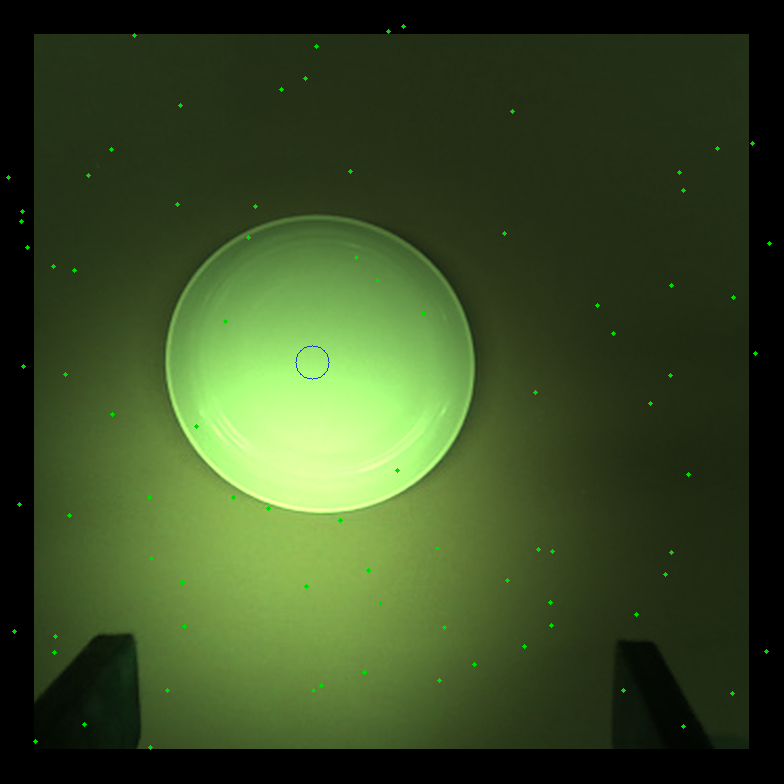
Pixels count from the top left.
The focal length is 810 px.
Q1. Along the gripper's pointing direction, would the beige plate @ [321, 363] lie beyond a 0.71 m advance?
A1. no

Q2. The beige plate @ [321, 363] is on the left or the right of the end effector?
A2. left

